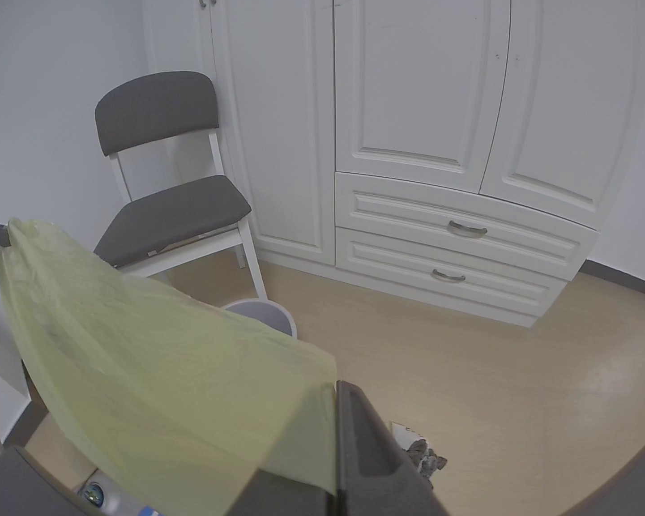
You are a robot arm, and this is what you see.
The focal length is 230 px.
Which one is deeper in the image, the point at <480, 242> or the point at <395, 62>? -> point at <480, 242>
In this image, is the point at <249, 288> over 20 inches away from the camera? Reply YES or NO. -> YES
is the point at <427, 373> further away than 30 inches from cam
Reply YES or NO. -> NO
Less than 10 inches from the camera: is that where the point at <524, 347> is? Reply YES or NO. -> NO
